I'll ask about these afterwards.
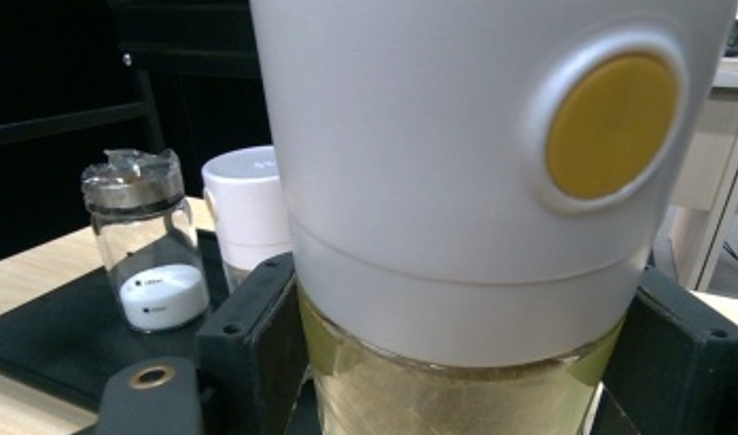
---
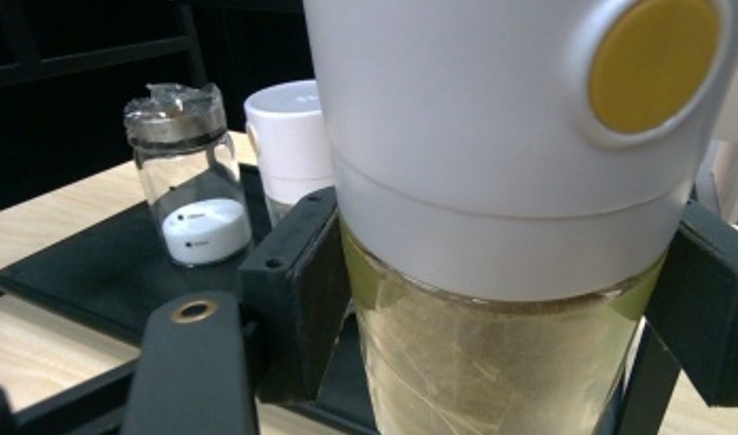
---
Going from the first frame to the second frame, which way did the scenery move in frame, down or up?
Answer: Up
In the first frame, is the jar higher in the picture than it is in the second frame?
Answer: No
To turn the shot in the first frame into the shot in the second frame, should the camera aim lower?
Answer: Yes
